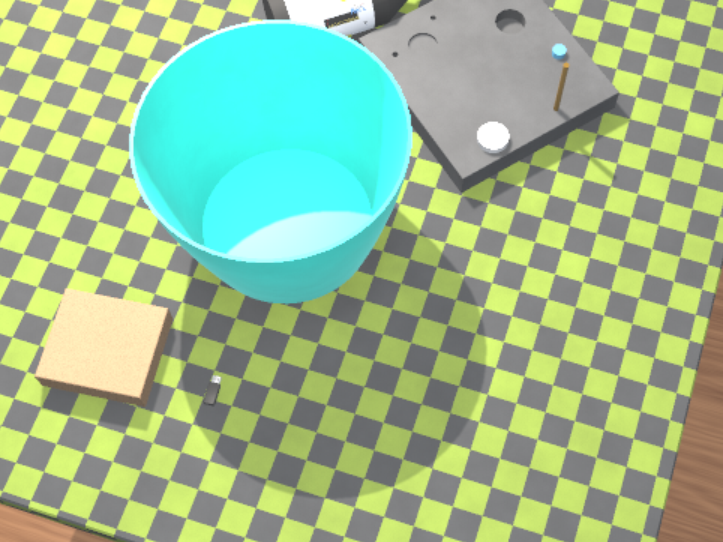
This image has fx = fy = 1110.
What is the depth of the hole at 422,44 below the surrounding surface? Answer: 3 millimetres
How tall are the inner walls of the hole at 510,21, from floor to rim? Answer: 14 millimetres
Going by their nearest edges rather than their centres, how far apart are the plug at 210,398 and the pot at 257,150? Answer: 79 millimetres
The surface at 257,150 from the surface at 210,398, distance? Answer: 257 millimetres
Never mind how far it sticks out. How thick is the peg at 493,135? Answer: 31 millimetres
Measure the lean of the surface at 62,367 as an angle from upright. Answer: 90 deg
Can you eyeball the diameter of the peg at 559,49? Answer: 13 millimetres
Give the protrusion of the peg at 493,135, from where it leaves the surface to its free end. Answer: 7 millimetres
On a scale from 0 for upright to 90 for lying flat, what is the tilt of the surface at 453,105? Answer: 90 deg
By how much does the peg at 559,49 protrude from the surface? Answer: 7 millimetres
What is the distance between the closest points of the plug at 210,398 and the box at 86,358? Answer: 50 millimetres
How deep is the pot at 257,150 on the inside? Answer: 151 millimetres
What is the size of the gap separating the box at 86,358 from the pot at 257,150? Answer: 51 millimetres
